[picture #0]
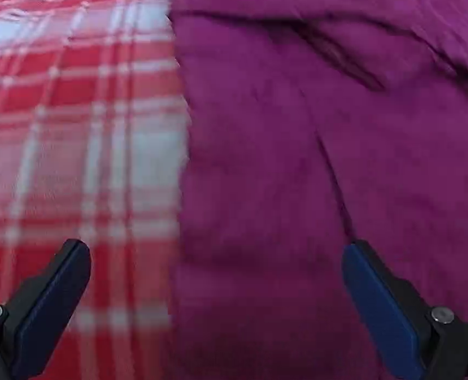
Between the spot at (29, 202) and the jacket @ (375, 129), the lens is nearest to the spot at (29, 202).
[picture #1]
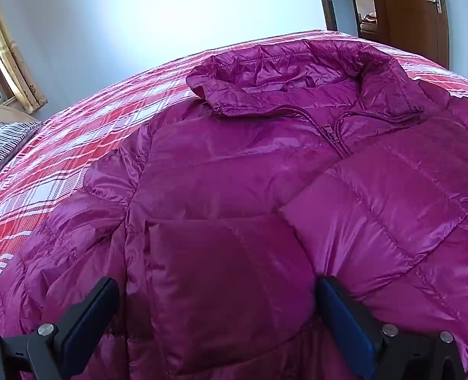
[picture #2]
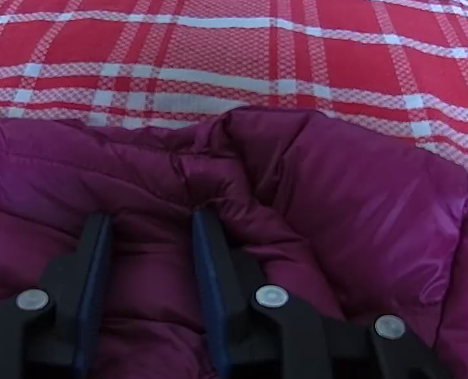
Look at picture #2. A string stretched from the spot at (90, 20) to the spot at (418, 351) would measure 18.7 cm.
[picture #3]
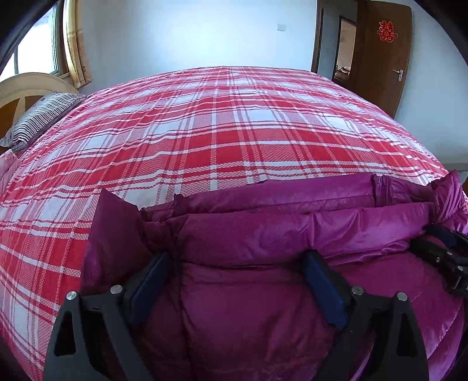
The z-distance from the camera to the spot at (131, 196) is 16.7 cm.
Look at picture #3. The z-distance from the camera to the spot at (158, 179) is 18.4 cm.
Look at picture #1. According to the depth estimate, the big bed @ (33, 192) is 28.1 cm from the camera.
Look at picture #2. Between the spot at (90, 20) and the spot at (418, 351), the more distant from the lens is the spot at (90, 20).
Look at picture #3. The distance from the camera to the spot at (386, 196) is 13.5 cm.
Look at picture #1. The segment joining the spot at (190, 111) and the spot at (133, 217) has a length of 13.3 cm.
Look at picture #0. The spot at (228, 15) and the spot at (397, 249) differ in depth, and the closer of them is the spot at (397, 249).
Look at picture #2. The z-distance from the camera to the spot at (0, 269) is 10.3 cm.
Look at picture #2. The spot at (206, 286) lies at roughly 9.1 cm from the camera.
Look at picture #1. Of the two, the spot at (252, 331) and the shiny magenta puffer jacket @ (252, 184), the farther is the shiny magenta puffer jacket @ (252, 184).
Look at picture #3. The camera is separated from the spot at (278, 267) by 11.8 cm.
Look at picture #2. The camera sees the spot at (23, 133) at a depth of 12.0 cm.
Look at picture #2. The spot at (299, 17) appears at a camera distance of 17.3 cm.
